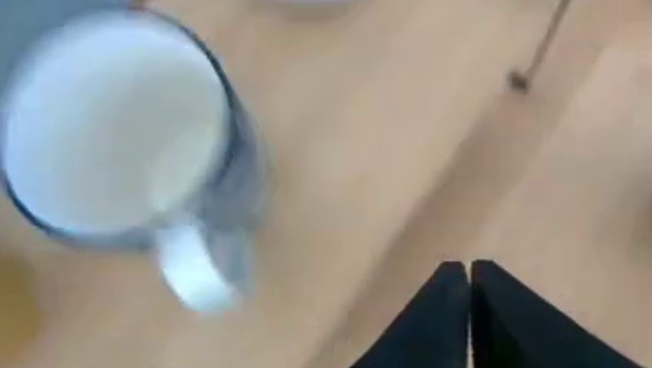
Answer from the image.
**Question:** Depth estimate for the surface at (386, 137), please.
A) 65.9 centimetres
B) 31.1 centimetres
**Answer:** B

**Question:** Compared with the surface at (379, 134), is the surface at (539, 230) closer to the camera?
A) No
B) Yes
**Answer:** A

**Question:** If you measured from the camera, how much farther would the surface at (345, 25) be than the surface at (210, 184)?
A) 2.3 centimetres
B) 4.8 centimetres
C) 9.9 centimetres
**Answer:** C

